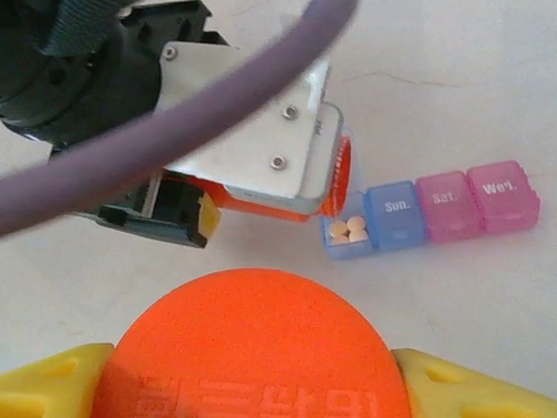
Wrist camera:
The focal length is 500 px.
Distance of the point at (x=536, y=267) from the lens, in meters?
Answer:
0.265
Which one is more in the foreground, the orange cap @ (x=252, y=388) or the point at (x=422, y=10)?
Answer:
orange cap @ (x=252, y=388)
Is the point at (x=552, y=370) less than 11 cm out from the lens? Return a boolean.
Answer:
false
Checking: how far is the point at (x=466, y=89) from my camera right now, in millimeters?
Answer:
370
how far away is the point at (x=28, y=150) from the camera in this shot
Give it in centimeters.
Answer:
48.7
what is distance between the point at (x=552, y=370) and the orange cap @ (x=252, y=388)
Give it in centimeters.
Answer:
20.5
